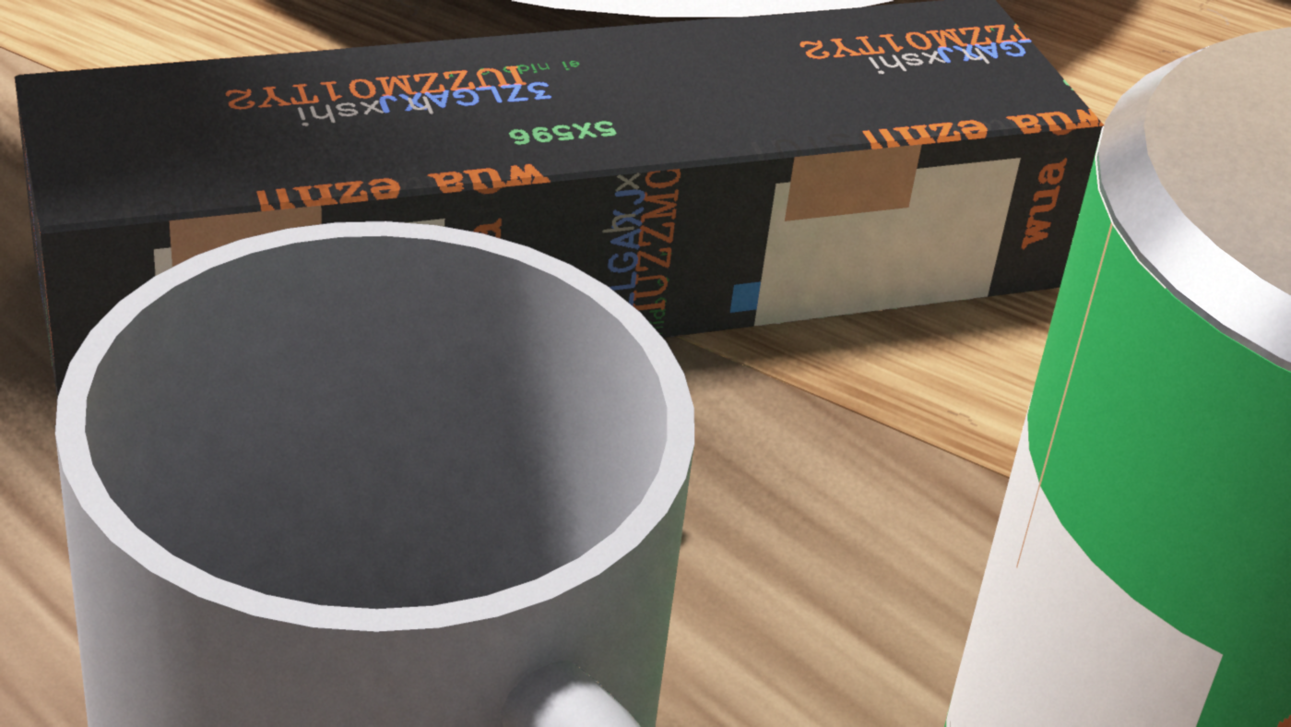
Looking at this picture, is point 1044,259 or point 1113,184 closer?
point 1113,184

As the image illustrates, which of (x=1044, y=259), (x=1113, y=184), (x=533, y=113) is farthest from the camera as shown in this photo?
(x=1044, y=259)

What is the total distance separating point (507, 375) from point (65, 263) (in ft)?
0.30

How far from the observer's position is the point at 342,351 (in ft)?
0.87

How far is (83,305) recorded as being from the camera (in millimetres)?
326

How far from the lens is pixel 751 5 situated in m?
0.42

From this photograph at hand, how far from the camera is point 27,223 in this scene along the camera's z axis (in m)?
0.38

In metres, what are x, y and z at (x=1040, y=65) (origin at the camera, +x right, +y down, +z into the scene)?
(0.072, -0.054, 0.381)

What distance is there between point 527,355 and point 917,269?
0.13 m

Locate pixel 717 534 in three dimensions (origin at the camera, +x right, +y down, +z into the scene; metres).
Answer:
(0.011, 0.027, 0.331)

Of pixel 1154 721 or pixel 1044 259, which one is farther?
pixel 1044 259

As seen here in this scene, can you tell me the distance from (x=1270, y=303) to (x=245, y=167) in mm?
181

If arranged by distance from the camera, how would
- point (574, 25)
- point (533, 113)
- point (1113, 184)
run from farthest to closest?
point (574, 25) > point (533, 113) > point (1113, 184)

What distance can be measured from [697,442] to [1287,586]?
0.478 ft

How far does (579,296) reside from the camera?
0.25 meters

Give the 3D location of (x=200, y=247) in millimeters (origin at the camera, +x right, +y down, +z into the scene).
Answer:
(-69, -18, 326)

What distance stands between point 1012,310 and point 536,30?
4.99 inches

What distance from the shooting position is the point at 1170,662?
0.23m

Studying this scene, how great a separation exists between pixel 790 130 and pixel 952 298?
5.0 centimetres

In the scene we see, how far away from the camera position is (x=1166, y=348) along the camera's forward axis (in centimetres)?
21.3

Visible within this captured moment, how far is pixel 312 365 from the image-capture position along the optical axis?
0.867ft

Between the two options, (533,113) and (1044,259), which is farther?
(1044,259)

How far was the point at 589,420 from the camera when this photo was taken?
0.848 ft
